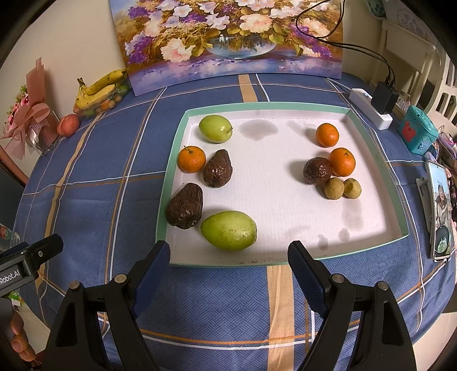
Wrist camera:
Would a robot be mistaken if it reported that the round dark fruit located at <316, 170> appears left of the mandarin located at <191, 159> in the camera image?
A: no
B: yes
B
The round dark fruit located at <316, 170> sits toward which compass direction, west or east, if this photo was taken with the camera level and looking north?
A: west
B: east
B
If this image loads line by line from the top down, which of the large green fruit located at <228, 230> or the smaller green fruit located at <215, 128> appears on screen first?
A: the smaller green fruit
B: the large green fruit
A
